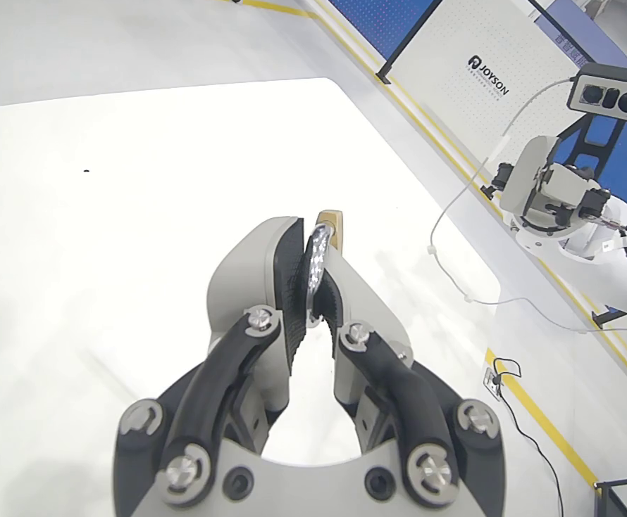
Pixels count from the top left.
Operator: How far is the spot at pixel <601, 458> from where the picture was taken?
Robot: 189.8 centimetres
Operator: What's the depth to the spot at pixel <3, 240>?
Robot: 24.4 centimetres
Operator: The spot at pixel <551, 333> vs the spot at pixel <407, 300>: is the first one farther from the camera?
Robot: Yes
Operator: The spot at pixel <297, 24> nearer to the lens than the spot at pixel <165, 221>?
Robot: No
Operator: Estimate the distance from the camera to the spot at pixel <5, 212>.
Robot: 25.3 centimetres
